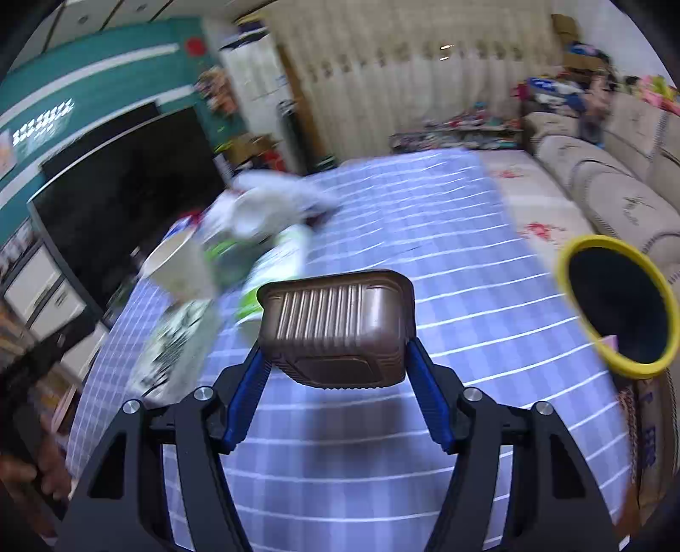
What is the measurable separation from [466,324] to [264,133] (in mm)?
2564

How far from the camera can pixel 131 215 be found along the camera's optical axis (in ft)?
3.989

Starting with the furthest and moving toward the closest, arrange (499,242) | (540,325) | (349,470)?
(499,242) > (540,325) > (349,470)

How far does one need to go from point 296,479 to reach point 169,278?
0.230m

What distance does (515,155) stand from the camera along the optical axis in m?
1.657

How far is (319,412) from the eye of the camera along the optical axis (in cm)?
16.4

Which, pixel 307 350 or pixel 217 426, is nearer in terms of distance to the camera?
pixel 217 426

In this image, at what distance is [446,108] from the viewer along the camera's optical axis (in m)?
2.097

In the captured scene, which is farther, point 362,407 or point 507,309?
point 507,309

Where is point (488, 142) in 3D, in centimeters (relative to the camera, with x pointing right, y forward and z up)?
(135.8, 183.7, 122.7)

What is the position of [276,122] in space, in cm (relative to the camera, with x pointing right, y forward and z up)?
(-58.9, 214.6, 149.0)

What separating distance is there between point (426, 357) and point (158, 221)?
183.5cm

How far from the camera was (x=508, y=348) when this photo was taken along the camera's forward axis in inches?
6.14

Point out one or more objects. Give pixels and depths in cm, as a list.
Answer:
- checked tablecloth [446, 272]: 22.9 cm
- ribbed brown plastic tray [336, 327]: 9.8 cm

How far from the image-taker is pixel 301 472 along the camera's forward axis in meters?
0.131

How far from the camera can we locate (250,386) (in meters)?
0.087

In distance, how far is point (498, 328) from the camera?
0.171 meters

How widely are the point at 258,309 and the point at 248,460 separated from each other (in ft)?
0.370
